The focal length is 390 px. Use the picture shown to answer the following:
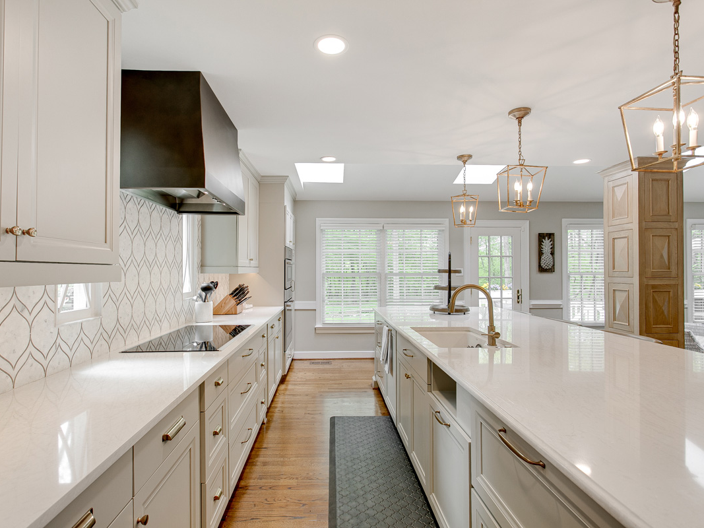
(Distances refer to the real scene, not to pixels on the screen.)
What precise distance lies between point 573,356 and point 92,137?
2058 millimetres

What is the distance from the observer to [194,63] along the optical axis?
1913mm

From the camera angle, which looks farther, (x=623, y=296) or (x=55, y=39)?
(x=623, y=296)

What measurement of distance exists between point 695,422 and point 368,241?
194 inches

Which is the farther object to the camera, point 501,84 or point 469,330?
point 469,330

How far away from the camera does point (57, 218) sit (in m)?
1.07

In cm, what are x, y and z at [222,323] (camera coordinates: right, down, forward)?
(-100, 46, 295)

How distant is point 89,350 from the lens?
1775 mm

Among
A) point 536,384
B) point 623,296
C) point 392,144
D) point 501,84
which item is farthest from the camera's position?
point 623,296

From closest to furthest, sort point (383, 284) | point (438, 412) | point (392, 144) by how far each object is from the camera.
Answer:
point (438, 412)
point (392, 144)
point (383, 284)

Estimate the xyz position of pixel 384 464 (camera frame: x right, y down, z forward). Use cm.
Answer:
(21, 132, 256)

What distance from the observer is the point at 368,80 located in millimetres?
2136

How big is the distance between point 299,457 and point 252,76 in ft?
7.86

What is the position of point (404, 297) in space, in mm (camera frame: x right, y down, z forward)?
(789, 508, 5826)

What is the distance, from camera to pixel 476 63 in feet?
6.44

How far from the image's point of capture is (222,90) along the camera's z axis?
223 centimetres

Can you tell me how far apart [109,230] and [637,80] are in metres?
2.69

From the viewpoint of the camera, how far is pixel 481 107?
8.27 ft

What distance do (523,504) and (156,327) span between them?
2270 millimetres

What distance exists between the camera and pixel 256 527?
190cm

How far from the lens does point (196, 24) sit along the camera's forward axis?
5.27 feet

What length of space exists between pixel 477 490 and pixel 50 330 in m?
1.71

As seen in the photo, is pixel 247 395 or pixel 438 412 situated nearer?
pixel 438 412
